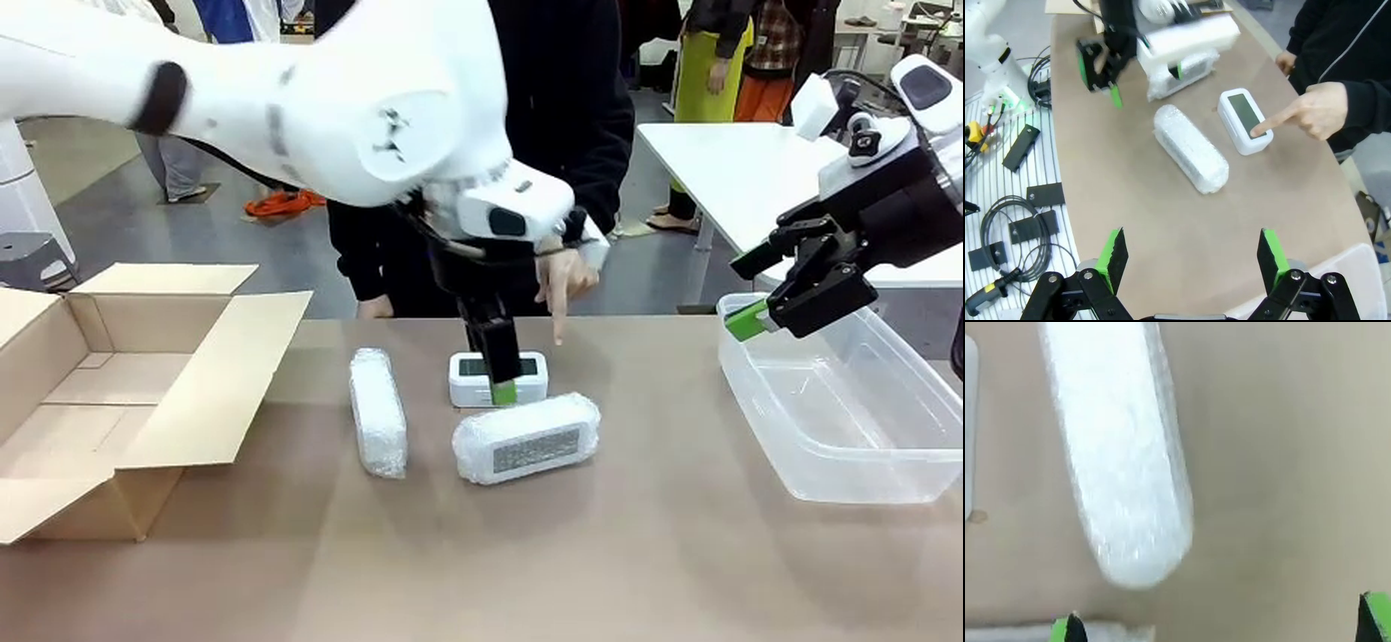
The camera's distance to the wrapped clock at [1118, 411] comes out to 23.0 centimetres.
The spot at [1236, 585] and the wrapped clock at [1118, 411] sit about 16.5 centimetres from each other.
In camera coordinates, the spot at [1076, 547] has a depth of 33.4 centimetres.
From the viewpoint of this photo, the spot at [1239, 537] is 32.8 centimetres away.
The spot at [1003, 588] sits 34.5 centimetres from the camera.
A string stretched from the spot at [1076, 547] to the spot at [1289, 604] would measure 15.6 centimetres.
